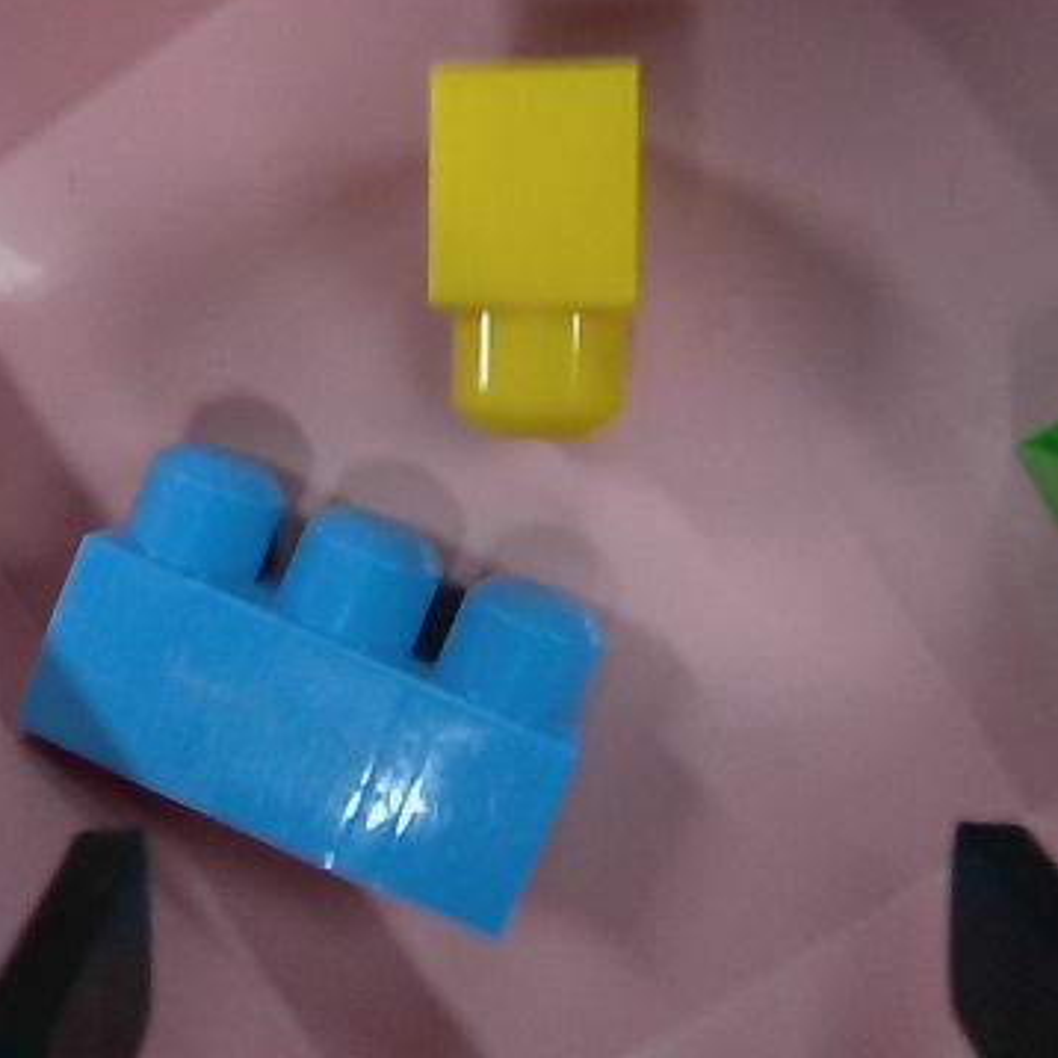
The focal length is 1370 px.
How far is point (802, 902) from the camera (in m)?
0.26
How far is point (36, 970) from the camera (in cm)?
11.7
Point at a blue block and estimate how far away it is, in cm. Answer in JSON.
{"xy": [276, 704], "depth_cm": 24.3}
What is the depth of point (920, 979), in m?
0.24
